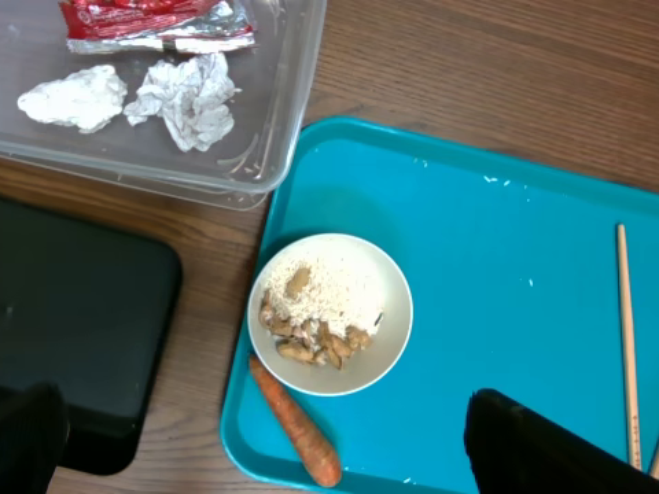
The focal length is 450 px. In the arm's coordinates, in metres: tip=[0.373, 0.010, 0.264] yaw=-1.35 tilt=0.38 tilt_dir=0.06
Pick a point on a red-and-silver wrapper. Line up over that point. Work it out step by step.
Red-and-silver wrapper: pixel (188, 26)
Where the gripper would land: (245, 263)
Gap right in the picture ~ -0.040 m
Gap up in the picture ~ 0.169 m
Picture right, in the arm's axes = (cos(yaw), sin(yaw)) = (cos(-1.35), sin(-1.35)) = (0.219, -0.976)
Picture up, in the arm's axes = (-sin(yaw), cos(yaw)) = (0.976, 0.219)
Move = gap right * picture right + gap up * picture up = -0.040 * (0.219, -0.976) + 0.169 * (0.976, 0.219) = (0.156, 0.076) m
Goal = tip + move = (0.373, 0.010) + (0.156, 0.076) = (0.529, 0.086) m
Distance to move = sqrt(0.156**2 + 0.076**2) = 0.174 m
Lined up before moving (within 0.02 m)? 0.174 >= 0.02, so no
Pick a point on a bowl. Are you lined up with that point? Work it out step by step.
Bowl: pixel (323, 382)
Where the gripper would land: (245, 263)
Gap right in the picture ~ 0.059 m
Gap up in the picture ~ -0.086 m
Picture right, in the arm's axes = (cos(yaw), sin(yaw)) = (cos(-1.35), sin(-1.35)) = (0.219, -0.976)
Picture up, in the arm's axes = (-sin(yaw), cos(yaw)) = (0.976, 0.219)
Move = gap right * picture right + gap up * picture up = 0.059 * (0.219, -0.976) + (-0.086) * (0.976, 0.219) = (-0.071, -0.076) m
Goal = tip + move = (0.373, 0.010) + (-0.071, -0.076) = (0.302, -0.066) m
Distance to move = sqrt((-0.071)**2 + (-0.076)**2) = 0.104 m
Lined up (within 0.02 m)? 0.104 >= 0.02, so no
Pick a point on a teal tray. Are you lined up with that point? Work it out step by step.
Teal tray: pixel (493, 224)
Where the gripper would land: (245, 263)
Gap right in the picture ~ 0.205 m
Gap up in the picture ~ 0.033 m
Picture right, in the arm's axes = (cos(yaw), sin(yaw)) = (cos(-1.35), sin(-1.35)) = (0.219, -0.976)
Picture up, in the arm's axes = (-sin(yaw), cos(yaw)) = (0.976, 0.219)
Move = gap right * picture right + gap up * picture up = 0.205 * (0.219, -0.976) + 0.033 * (0.976, 0.219) = (0.077, -0.193) m
Goal = tip + move = (0.373, 0.010) + (0.077, -0.193) = (0.450, -0.183) m
Distance to move = sqrt(0.077**2 + (-0.193)**2) = 0.208 m
Lined up (within 0.02 m)? 0.208 >= 0.02, so no
